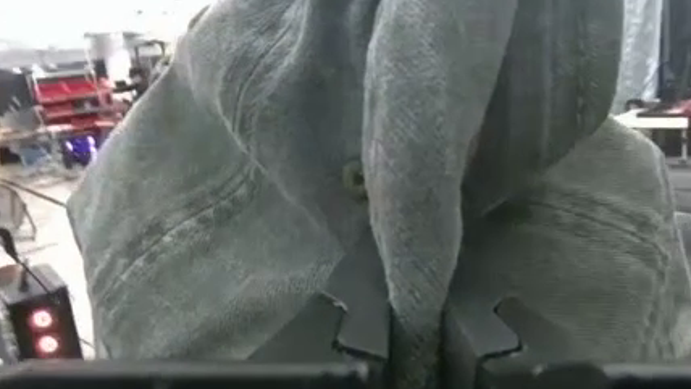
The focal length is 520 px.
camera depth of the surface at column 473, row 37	83 millimeters
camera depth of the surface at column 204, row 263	113 millimeters
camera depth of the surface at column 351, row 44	101 millimeters
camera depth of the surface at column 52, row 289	2065 millimeters
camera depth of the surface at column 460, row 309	70 millimeters
